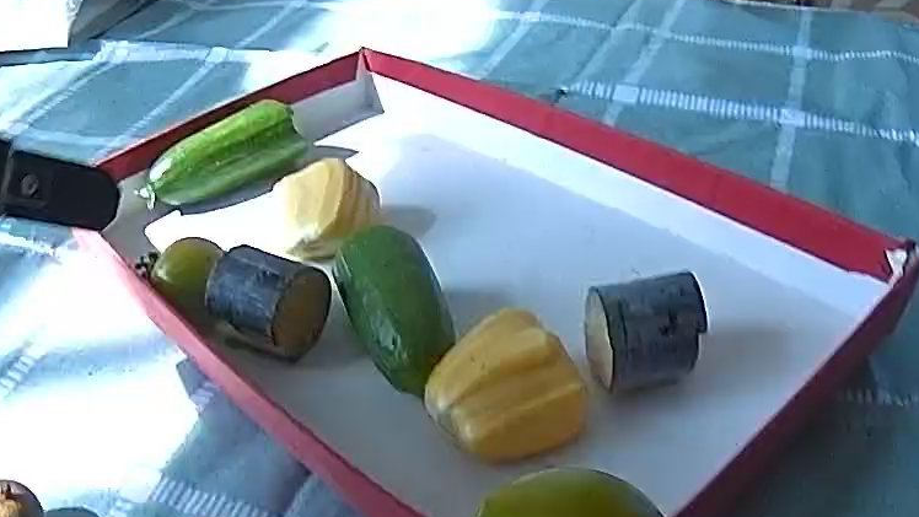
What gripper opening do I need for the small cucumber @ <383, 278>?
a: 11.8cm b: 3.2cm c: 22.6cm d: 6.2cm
b
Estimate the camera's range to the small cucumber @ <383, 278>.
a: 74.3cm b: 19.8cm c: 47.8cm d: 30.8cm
d
